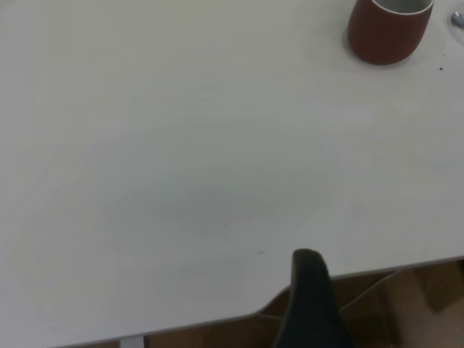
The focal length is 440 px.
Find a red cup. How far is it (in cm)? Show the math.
Position in the image: (388, 32)
Edges: (346, 32), (424, 32)
Size in pixels = 424 − 346 = 78 px
True size ≈ 9.1 cm
Distance = focal length × true size / size in pixels = 440 × 9.1 / 78 = 51.3 cm
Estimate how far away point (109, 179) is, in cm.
49.5
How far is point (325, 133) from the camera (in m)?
0.527
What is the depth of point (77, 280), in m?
0.448
